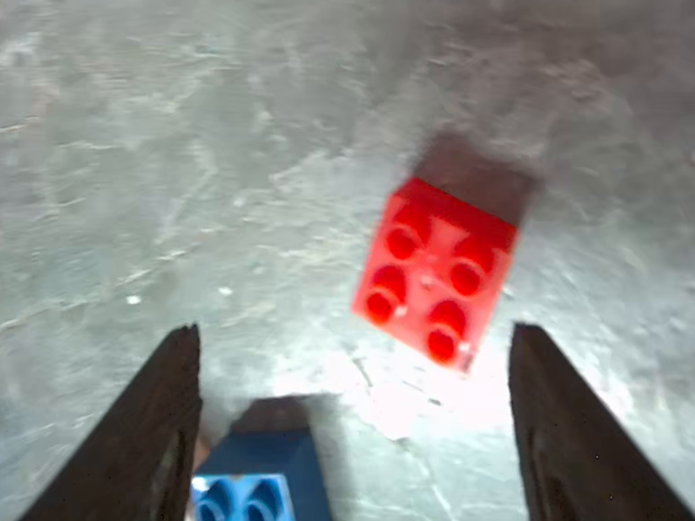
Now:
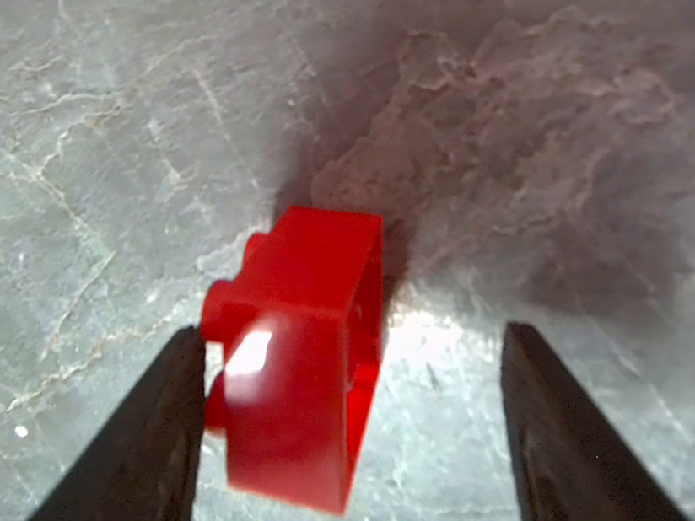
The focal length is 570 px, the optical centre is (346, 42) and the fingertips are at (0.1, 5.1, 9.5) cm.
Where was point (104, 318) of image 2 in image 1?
[203, 216]
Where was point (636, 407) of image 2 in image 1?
[572, 311]
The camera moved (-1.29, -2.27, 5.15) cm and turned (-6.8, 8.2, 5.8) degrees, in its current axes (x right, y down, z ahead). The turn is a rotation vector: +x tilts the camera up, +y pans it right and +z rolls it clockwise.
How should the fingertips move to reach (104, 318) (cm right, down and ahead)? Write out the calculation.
In image 1: (203, 216)
Lens distortion: small
With the camera's turn undone = (203, 216) rotated by (6.8, -8.2, -5.8) degrees = (134, 168)
Disparity in y = 168 - 318 = -150 px
Pixels from centre = 168 - 42 = 126 px
Depth = (focal length * move down - pixels from centre * move ahead) / disparity = (570 * (-2.27) - 126 * 5.15) / (-150) = (-1293.9 - 648.9) / (-150) = -1942.8 / (-150) = 13.0 cm
Right of the camera: about -5.5 cm
Down from the camera: about 5.8 cm
Offset = (right, down, depth) - fingertips = (-5.5, 5.8, 13.0) - (0.1, 5.1, 9.5) = (-5.6, 0.7, 3.5) cm
Between the fingers? no
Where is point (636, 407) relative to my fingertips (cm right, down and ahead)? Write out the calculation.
In image 1: (572, 311)
Lens distortion: small
With the camera's turn undone = (572, 311) rotated by (6.8, -8.2, -5.8) degrees = (495, 205)
Disparity in y = 205 - 407 = -202 px
Pixels from centre = 205 - 42 = 163 px
Depth = (focal length * move down - pixels from centre * move ahead) / disparity = (570 * (-2.27) - 163 * 5.15) / (-202) = (-1293.9 - 839.45) / (-202) = -2133.35 / (-202) = 10.6 cm
Right of the camera: about 5.5 cm
Down from the camera: about 6.4 cm
Offset = (right, down, depth) - fingertips = (5.5, 6.4, 10.6) - (0.1, 5.1, 9.5) = (5.4, 1.3, 1.1) cm
Between the fingers? no
